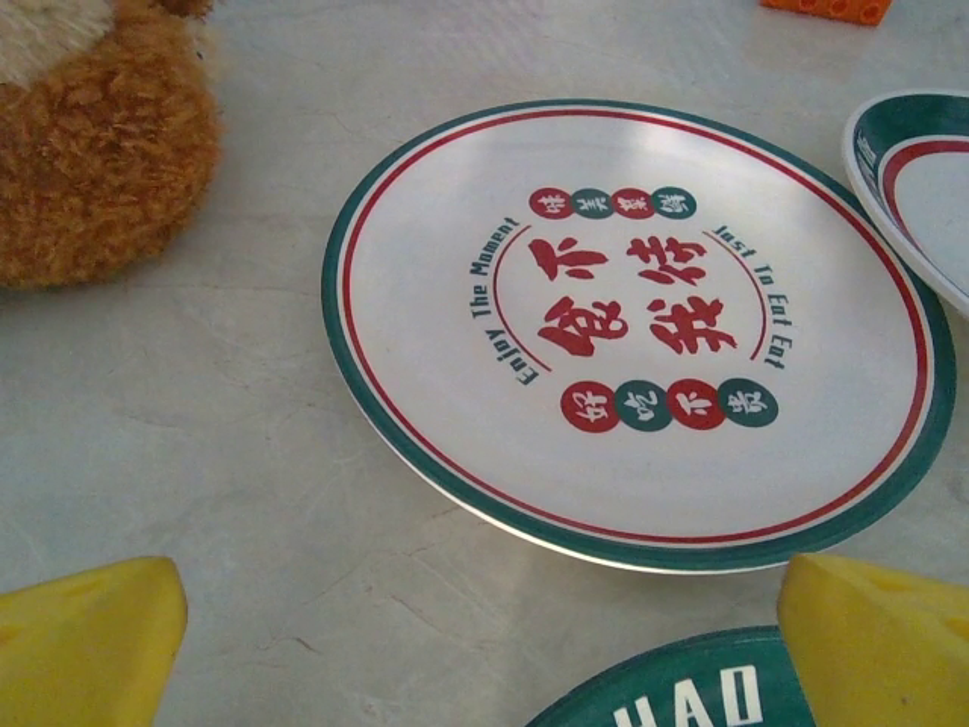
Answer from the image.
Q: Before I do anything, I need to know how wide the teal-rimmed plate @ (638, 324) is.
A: 17.2 centimetres
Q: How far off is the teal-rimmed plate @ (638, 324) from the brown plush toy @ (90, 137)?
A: 16.0 centimetres
